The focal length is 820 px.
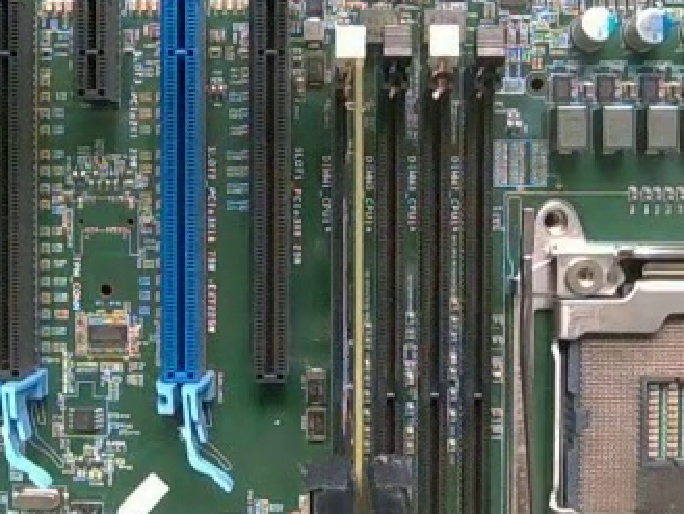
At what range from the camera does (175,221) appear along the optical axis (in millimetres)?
189

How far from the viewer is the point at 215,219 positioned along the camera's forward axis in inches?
7.73

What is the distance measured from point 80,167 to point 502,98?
0.103 m

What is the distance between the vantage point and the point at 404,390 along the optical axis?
19.8 cm

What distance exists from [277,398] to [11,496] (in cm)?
7.0

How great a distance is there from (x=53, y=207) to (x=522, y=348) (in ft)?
0.382

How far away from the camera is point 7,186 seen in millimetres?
190

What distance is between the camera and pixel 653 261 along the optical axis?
0.197 meters

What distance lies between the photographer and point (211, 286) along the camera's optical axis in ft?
0.647

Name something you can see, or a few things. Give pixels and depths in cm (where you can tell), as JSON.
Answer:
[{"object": "white latches", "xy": [352, 42], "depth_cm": 17.5}, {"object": "ram", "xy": [360, 279]}]

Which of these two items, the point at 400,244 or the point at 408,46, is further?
the point at 400,244

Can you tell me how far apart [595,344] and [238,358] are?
8.5cm

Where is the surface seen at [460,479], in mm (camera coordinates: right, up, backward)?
(28, -53, -201)

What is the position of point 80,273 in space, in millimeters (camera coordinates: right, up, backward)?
(-64, -4, -196)

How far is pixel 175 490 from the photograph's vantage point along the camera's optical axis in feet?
0.659

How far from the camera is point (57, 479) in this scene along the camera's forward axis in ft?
0.658

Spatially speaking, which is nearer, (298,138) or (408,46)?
(408,46)
